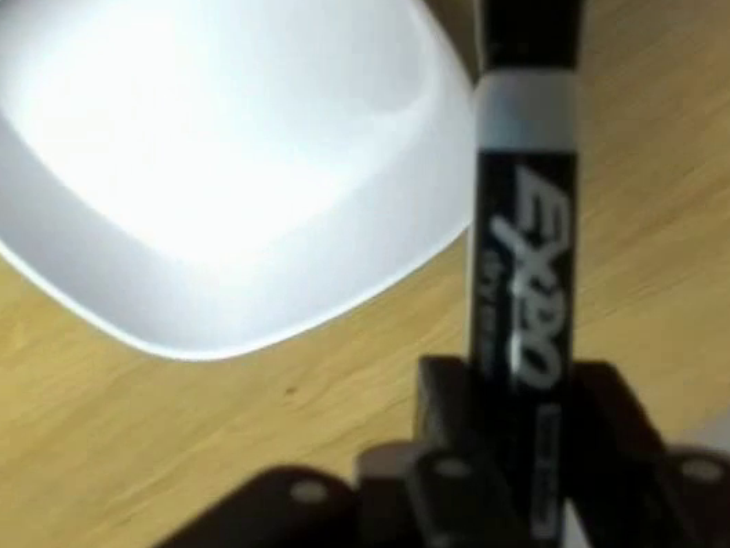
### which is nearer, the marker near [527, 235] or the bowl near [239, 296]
marker

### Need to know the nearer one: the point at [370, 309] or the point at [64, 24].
point at [64, 24]

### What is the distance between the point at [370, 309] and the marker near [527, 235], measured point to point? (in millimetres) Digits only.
315

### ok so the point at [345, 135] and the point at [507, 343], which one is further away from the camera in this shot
point at [345, 135]

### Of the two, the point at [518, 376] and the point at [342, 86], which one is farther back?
point at [342, 86]

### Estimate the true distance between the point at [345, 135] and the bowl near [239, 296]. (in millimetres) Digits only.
79

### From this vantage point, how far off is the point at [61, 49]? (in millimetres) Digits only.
369

